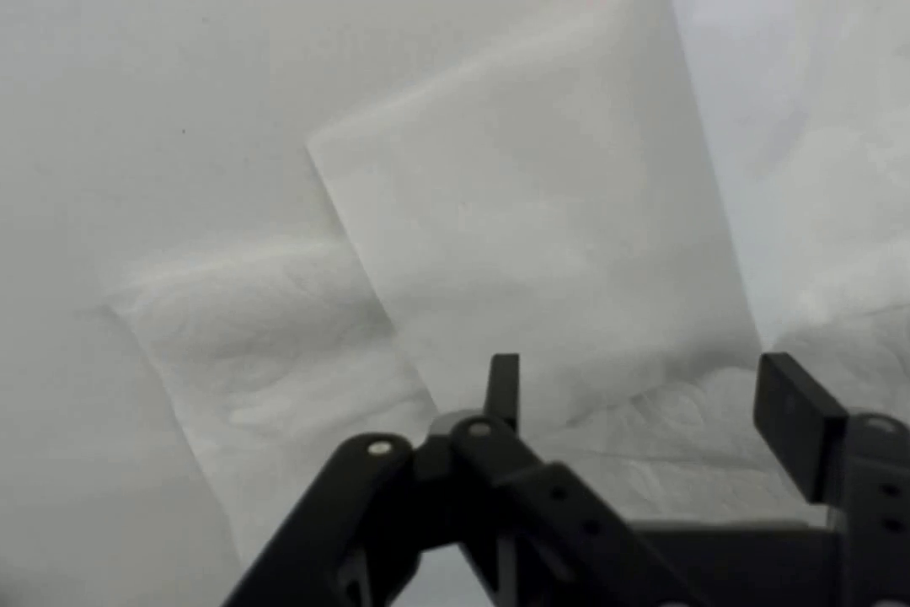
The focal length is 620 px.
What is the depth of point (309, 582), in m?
0.083
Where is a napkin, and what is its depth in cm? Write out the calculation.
Pixel: (526, 211)
Edges: (480, 51), (597, 407)
Size in the image = √((597 - 480)² + (407 - 51)²) = 375 px
True size ≈ 13.0 cm
Depth = focal length × true size / size in the image = 620 × 13.0 / 375 = 21.5 cm
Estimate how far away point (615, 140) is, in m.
0.198
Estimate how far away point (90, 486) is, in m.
0.230
